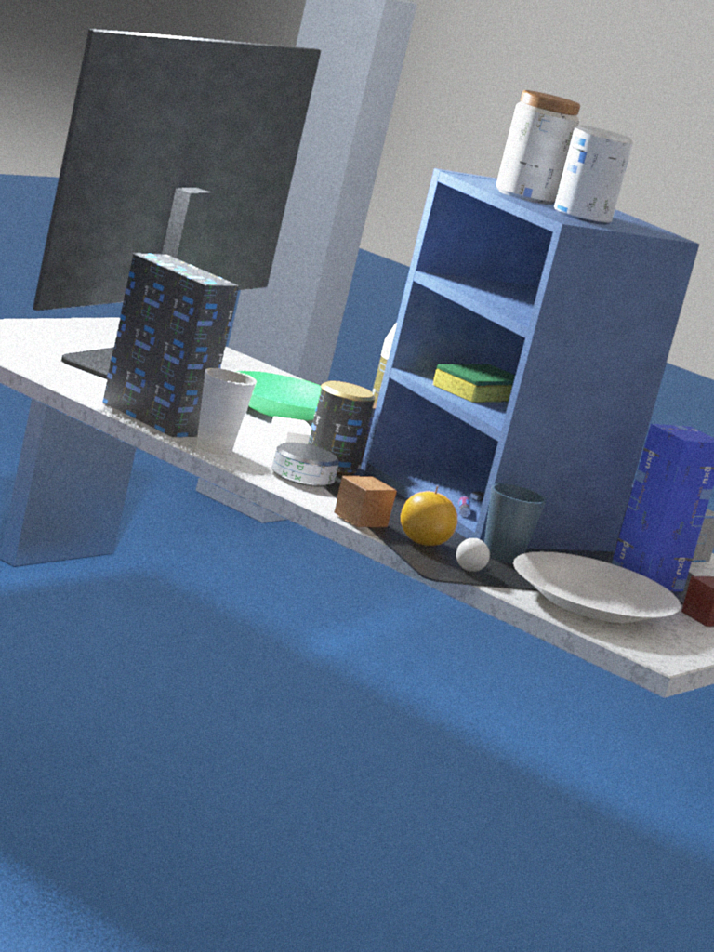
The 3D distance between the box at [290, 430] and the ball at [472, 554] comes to 0.5 m.
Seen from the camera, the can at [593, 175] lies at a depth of 2.8 m.
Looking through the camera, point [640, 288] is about 2.8 m away.
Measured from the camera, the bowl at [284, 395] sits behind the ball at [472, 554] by 0.6 m.
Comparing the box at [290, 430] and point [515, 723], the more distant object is point [515, 723].
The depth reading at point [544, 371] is 2.8 m.
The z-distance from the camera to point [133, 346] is 3.0 m.
